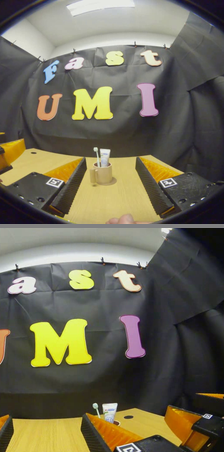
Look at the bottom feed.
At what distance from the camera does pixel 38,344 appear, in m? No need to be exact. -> 0.63 m
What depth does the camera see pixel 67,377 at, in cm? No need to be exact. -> 64 cm
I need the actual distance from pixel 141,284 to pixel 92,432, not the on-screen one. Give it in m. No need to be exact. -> 1.05 m
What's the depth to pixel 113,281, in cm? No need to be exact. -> 91 cm
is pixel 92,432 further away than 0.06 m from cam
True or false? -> true
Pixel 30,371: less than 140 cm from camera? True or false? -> true
